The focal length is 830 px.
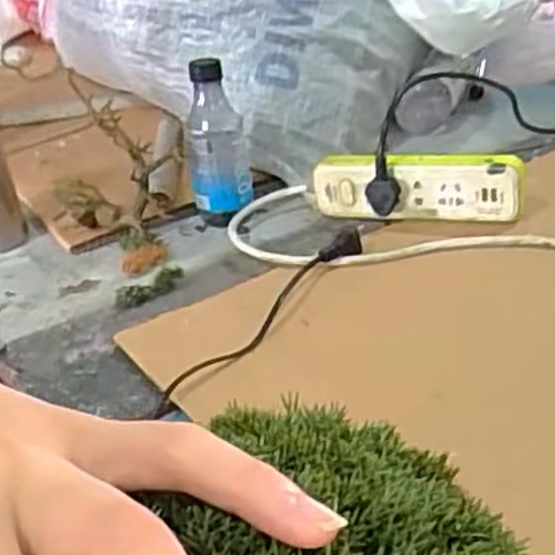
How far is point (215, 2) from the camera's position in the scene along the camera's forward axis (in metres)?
0.91

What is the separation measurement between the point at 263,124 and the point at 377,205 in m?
0.17

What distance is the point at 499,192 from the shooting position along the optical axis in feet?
2.48

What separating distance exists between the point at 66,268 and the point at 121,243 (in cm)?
6.0

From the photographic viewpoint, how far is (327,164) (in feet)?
2.71

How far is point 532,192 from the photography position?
0.82m

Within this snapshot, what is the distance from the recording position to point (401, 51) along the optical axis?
3.200 ft

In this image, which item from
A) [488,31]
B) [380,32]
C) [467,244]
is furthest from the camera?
[380,32]

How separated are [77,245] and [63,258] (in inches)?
0.83

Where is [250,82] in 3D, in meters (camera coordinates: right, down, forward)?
(-0.028, -0.206, 0.896)

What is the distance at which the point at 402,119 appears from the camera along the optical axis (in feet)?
3.48

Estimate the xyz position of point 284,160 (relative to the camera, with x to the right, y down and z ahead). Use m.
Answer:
(0.009, -0.126, 0.905)

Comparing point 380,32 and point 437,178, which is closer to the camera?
point 437,178

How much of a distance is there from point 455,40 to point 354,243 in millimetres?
257

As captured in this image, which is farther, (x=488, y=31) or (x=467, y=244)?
(x=488, y=31)

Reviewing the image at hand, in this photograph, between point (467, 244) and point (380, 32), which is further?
point (380, 32)

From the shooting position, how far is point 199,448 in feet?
0.61

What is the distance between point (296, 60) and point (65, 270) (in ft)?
1.07

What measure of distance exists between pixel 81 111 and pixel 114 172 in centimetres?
22.9

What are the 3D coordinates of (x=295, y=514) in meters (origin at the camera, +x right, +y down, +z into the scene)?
(0.004, 0.051, 0.176)

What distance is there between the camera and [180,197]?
0.89 meters

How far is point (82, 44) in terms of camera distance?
44.89 inches

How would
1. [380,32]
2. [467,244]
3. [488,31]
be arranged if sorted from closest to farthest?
1. [467,244]
2. [488,31]
3. [380,32]
